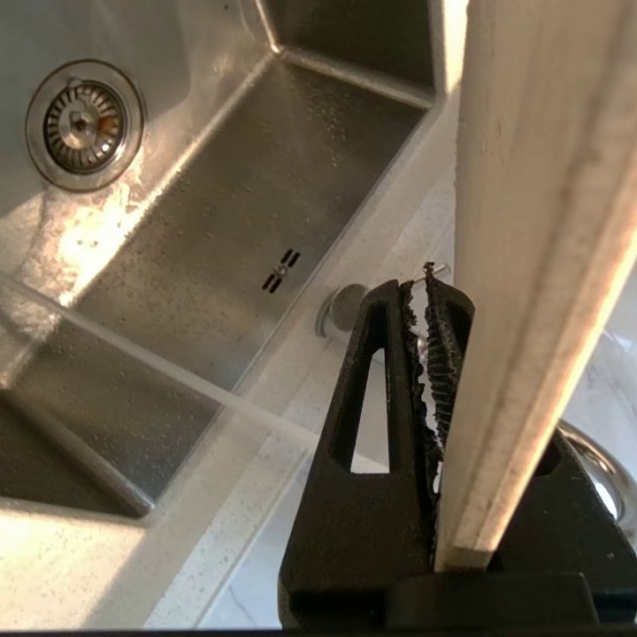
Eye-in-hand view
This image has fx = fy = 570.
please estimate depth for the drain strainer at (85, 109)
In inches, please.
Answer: 19.5 in from the camera.
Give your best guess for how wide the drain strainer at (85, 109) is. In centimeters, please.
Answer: Around 10.7 cm, I'd say.
